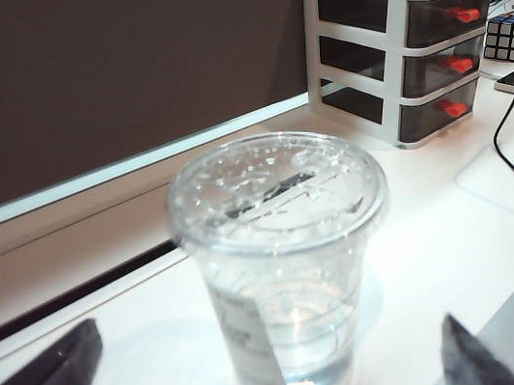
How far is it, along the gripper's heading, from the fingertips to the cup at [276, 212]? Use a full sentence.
For the fingertips to be even with the cup at [276, 212], the arm must advance 7.4 cm.
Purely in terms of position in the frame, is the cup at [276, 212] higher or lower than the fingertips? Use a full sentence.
The cup at [276, 212] is higher in the frame.
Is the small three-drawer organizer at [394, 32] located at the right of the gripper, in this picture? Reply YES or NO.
YES
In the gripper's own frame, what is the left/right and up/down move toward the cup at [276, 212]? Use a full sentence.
To center the cup at [276, 212] on the tool axis, the gripper moves 0.5 cm to the left and 2.2 cm down.
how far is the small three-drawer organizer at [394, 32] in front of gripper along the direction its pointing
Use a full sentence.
Moving straight along its axis, the tool tip reaches the level of the small three-drawer organizer at [394, 32] after 35.4 cm.
